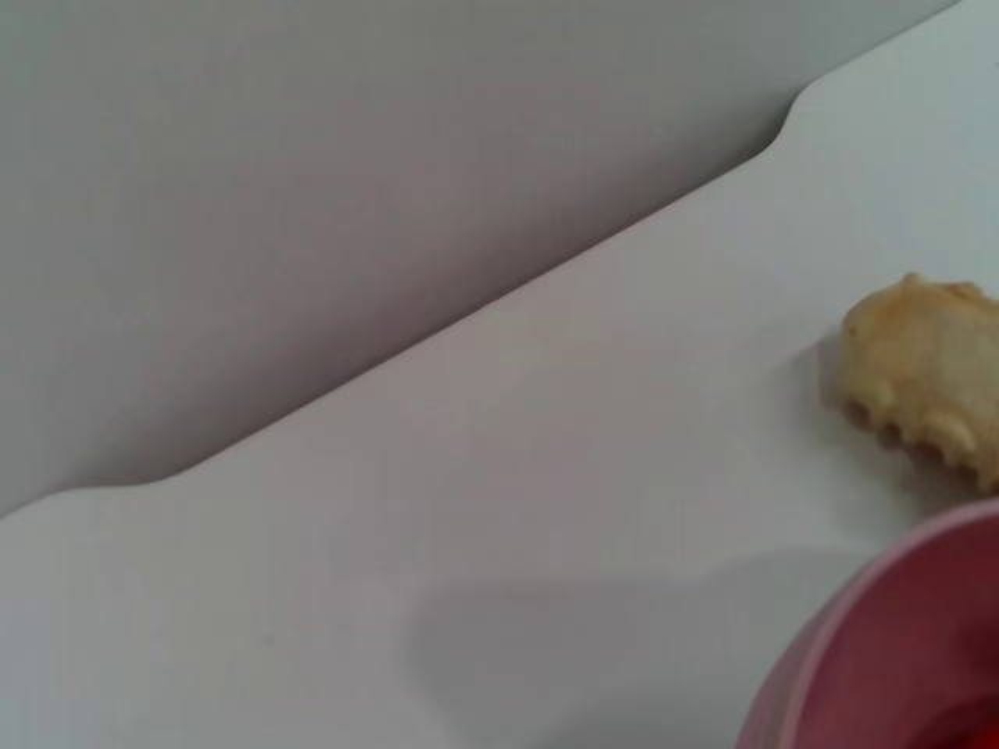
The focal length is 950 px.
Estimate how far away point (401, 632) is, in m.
0.338
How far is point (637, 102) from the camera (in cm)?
43.3
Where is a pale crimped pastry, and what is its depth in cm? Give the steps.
Location: (931, 375)
Endpoints: (913, 273), (913, 448)
Size in the image = 448 - 273 = 175 px
True size ~ 6.7 cm
Distance = focal length * true size / size in the image = 950 * 6.7 / 175 = 36.4 cm
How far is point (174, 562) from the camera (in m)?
0.367
